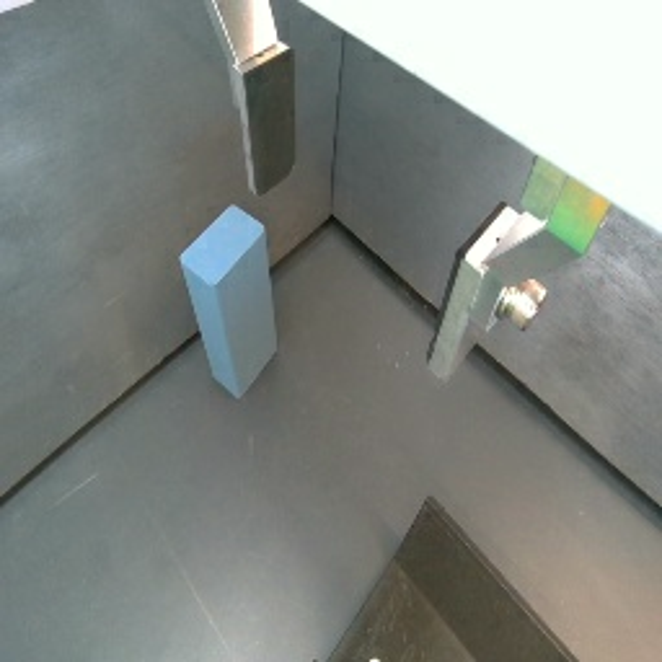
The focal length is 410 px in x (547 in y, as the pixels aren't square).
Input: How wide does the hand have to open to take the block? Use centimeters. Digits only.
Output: 5.3
